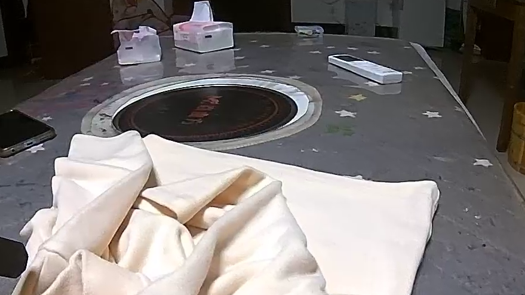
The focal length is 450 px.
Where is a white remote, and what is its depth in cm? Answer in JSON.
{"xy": [381, 74], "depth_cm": 64.4}
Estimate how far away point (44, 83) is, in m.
3.578
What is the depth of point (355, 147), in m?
0.440
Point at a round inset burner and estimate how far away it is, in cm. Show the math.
Location: (208, 111)
Opposite edges: (114, 118), (296, 107)
Span in the image = √((296 − 114)² + (118 − 107)²) = 182 px
Physical span ≈ 24.2 cm
Distance = focal length × physical span ÷ span in the image = 450 × 24.2 ÷ 182 = 59.8 cm
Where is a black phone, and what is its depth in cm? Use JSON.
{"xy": [12, 131], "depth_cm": 52.2}
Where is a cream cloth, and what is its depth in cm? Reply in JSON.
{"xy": [138, 233], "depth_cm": 27.6}
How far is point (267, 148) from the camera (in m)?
0.446
